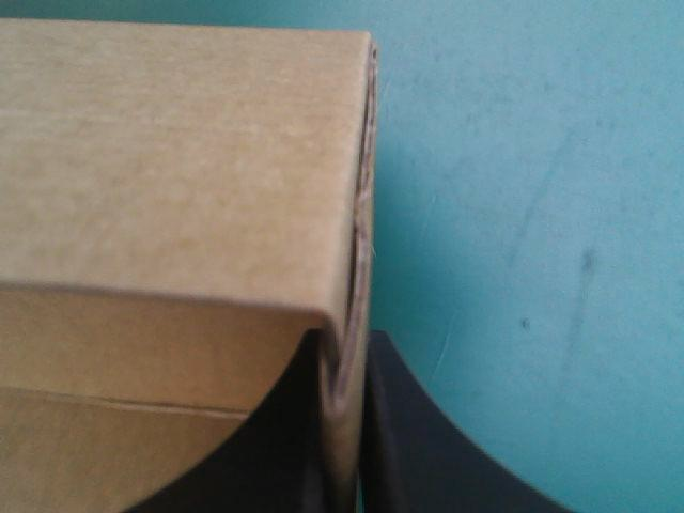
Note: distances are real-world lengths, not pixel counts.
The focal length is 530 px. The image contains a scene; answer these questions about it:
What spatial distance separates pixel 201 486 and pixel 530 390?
0.197 metres

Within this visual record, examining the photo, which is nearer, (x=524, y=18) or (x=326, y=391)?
(x=326, y=391)

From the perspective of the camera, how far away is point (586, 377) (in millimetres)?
227

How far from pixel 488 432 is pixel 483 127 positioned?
0.133 meters

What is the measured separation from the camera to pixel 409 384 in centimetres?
9.4

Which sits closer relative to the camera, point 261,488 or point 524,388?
point 261,488

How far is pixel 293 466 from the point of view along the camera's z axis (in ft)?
0.227

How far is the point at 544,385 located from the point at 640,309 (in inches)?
2.00

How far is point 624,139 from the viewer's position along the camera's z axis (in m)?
0.220

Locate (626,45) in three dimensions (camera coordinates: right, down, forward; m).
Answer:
(0.117, -0.076, 0.218)

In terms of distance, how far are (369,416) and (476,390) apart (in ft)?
0.528

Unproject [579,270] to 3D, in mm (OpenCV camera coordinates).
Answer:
(101, 17, 225)

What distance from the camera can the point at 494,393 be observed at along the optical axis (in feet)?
0.762

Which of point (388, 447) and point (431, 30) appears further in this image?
point (431, 30)

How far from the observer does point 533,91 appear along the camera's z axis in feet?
0.734

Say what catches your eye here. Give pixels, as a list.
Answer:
- wall (183, 150)

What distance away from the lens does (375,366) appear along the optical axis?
0.331ft

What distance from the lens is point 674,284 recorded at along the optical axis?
8.66 inches
